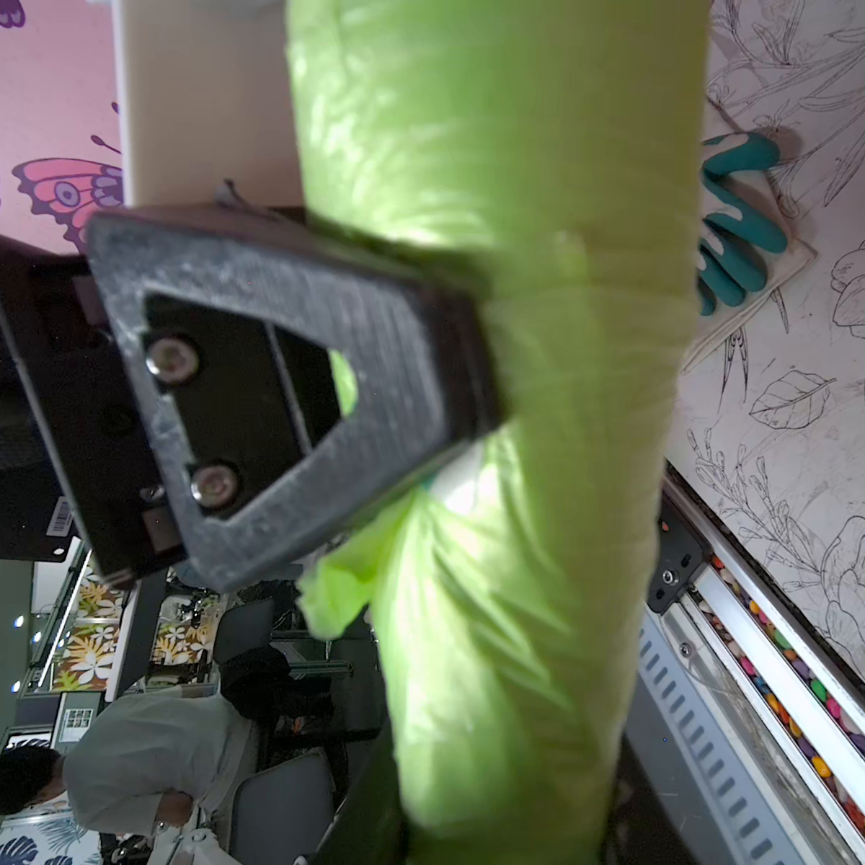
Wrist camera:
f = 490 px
From the camera's view, to which side is the gripper displaced from the teal-and-beige glove at [736, 226], right or left? Answer: left
Which side of the lime green roll at [500, 127] needs a block so the teal-and-beige glove at [736, 226] can't slide sideways into it, left or right, from the camera's view? Answer: right
If a lamp at the camera lit two equally pale objects, which would get less light, the teal-and-beige glove at [736, 226] or the lime green roll at [500, 127]? Answer: the teal-and-beige glove
